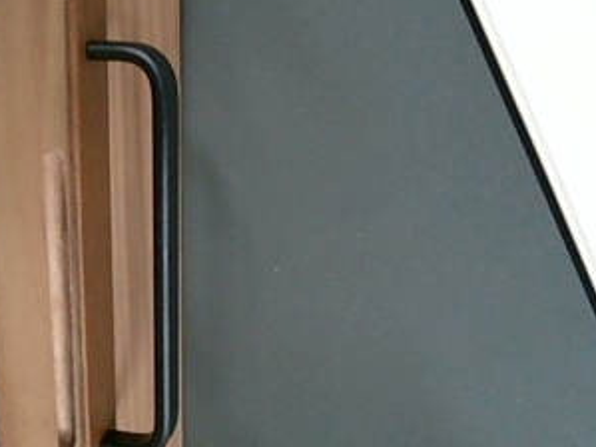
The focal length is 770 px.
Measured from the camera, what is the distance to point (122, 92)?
310 mm

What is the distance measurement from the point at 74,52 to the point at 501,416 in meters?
0.296

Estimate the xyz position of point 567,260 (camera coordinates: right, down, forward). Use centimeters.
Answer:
(13.2, 1.8, 39.8)

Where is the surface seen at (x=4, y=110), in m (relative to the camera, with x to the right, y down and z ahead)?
(-0.088, -0.034, 0.222)

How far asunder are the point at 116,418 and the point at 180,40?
7.69 inches

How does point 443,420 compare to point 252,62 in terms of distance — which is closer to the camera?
point 252,62

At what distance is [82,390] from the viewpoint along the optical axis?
29.3 centimetres

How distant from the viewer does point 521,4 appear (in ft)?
1.213

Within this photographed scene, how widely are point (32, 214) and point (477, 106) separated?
23.1 centimetres

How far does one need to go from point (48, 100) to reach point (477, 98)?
21.8cm

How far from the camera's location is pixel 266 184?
41.3cm

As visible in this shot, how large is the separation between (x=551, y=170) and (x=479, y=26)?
7.7cm

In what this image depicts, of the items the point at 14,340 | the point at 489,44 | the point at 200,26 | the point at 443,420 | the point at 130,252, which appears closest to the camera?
the point at 14,340

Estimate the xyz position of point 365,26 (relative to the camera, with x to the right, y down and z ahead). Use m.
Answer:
(0.032, -0.097, 0.384)

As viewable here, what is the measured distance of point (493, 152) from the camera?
0.391m

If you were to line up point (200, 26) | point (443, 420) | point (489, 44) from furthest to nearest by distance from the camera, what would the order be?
point (443, 420)
point (200, 26)
point (489, 44)

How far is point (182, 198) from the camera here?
1.389 ft

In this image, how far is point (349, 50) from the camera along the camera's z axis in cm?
38.8

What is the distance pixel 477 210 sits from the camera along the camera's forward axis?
399 mm

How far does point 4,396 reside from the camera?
23.2 centimetres

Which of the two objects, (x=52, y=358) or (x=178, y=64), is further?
(x=178, y=64)

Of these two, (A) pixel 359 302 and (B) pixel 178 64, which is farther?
(A) pixel 359 302

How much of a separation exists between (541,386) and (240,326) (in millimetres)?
162
